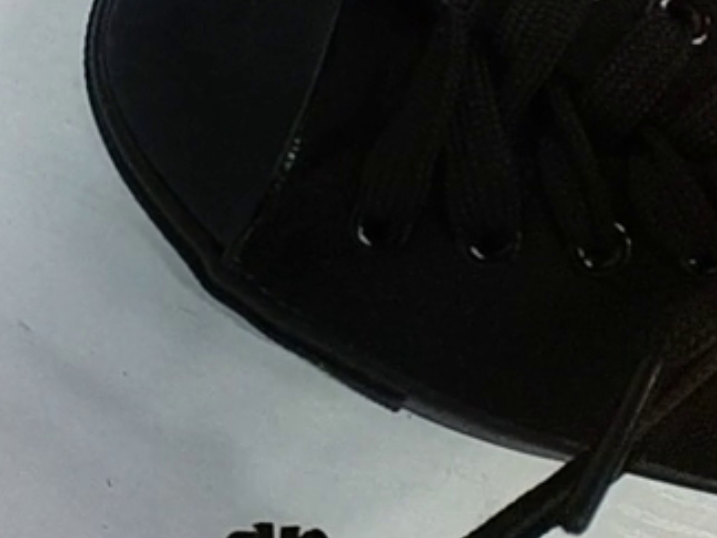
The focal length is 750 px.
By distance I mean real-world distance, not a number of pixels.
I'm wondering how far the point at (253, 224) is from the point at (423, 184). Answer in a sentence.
They're about 2.9 cm apart.
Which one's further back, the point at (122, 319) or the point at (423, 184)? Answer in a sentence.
That's the point at (122, 319).
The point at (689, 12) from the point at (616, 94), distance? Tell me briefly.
Somewhere around 1.7 cm.
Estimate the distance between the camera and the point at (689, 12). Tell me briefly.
Roughly 9.6 cm from the viewpoint.
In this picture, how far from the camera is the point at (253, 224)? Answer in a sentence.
The depth is 11.7 cm.
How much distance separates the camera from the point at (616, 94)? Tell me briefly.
Maybe 9.7 cm.
